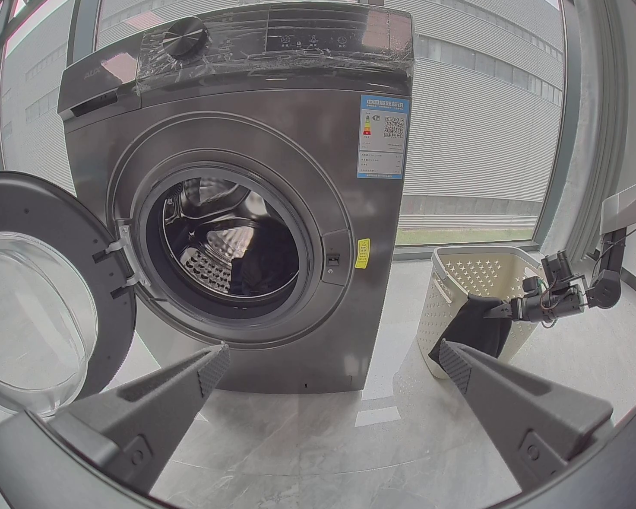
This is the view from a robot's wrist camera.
Compare pixel (169, 297) with pixel (127, 294): which one is closer to the camera?
Options: pixel (127, 294) | pixel (169, 297)

pixel (127, 294)

Length of the straight line joining pixel (127, 294) and pixel (225, 137)?
Options: 62.9 centimeters | 18.9 centimeters | 34.5 centimeters

34.5 centimeters

I need to know which is nearer the camera, pixel (225, 137) or pixel (409, 60).
Options: pixel (225, 137) | pixel (409, 60)

pixel (409, 60)

From where the camera sits, does pixel (254, 309) lie nearer than pixel (207, 120)?
Options: Yes | No

No

i need the depth for pixel (329, 305)
Options: 41.6 centimeters | 61.8 centimeters

41.6 centimeters

